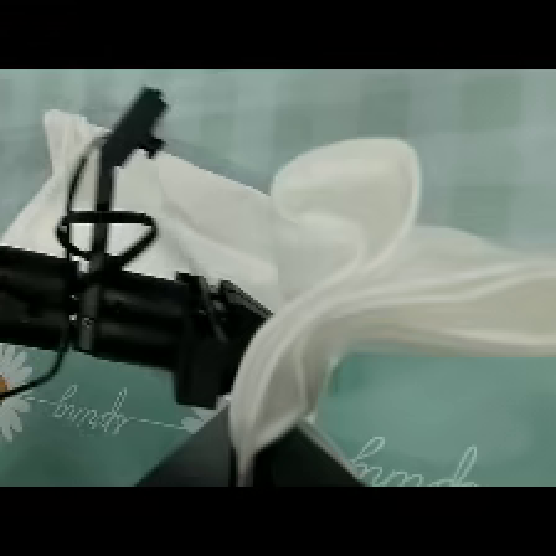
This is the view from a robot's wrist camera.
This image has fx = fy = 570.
(1) Roughly how much farther back than point [510, 132] is point [174, 251]? A rough figure will do. Tell me briefly.
Solution: Something like 11 centimeters.
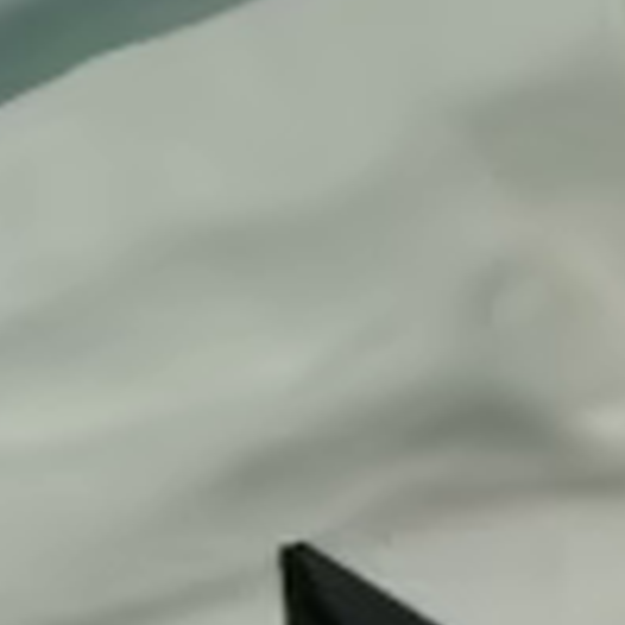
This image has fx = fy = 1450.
(2) Roughly how much farther back than point [350, 154] is point [9, 514]? A rough figure will do. Tell me briefly.
Solution: Something like 7 centimeters.
